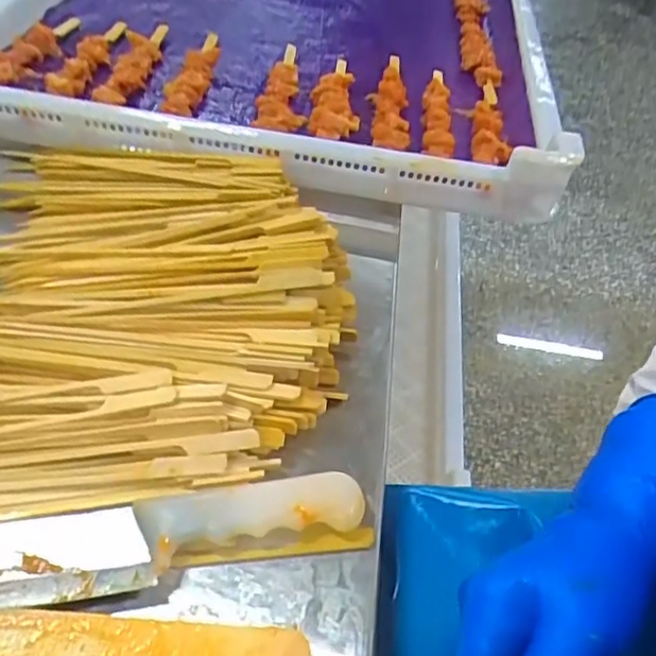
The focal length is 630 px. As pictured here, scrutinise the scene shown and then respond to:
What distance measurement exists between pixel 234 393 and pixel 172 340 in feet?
0.187

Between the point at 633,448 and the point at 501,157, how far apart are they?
1.155 ft

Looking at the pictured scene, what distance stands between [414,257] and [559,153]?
0.433m

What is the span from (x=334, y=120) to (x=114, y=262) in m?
0.277

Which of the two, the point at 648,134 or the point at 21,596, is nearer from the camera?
the point at 21,596

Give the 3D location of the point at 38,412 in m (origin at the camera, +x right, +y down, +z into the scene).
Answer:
(-0.167, 0.049, 0.363)

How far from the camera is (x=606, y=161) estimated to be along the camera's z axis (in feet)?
7.464

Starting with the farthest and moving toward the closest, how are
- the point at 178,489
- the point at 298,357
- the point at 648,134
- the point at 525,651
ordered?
the point at 648,134 > the point at 298,357 > the point at 178,489 > the point at 525,651

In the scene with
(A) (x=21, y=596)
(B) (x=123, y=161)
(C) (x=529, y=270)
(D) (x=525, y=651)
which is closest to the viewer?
(D) (x=525, y=651)

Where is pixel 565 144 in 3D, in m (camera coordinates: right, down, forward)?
(0.195, -0.151, 0.517)

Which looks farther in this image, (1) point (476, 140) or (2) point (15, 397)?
(1) point (476, 140)

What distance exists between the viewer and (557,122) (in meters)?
0.700

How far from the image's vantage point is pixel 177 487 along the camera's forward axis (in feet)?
1.139

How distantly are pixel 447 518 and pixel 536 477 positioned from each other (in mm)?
1116

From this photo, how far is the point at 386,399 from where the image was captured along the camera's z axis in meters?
0.419

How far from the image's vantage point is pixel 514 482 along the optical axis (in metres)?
1.411

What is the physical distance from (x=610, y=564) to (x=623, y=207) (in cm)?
214.5

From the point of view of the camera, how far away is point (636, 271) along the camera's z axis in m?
1.929

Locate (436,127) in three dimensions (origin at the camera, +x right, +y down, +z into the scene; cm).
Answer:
(10.3, -19.0, 59.7)

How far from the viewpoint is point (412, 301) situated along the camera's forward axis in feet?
3.056

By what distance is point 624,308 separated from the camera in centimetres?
180.1

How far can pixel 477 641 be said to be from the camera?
0.890 feet

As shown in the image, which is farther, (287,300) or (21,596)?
(287,300)
